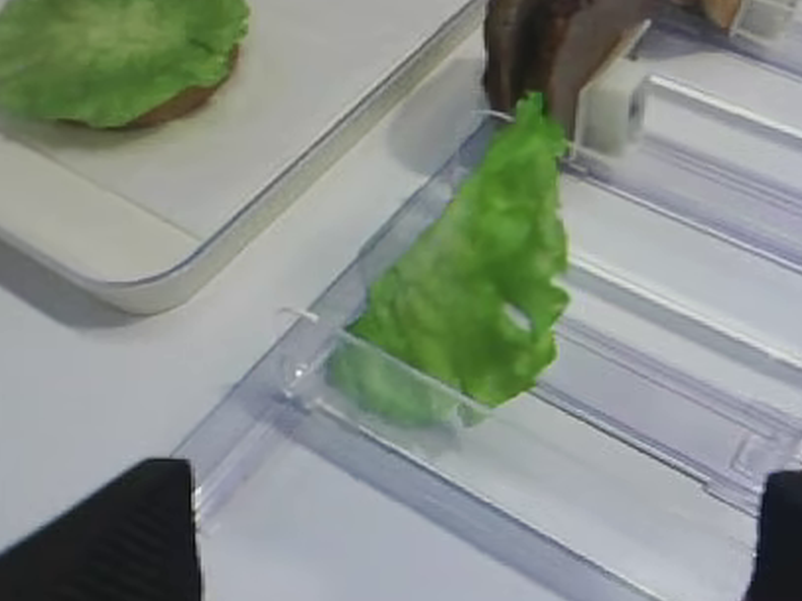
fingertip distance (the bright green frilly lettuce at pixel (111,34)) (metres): 0.377
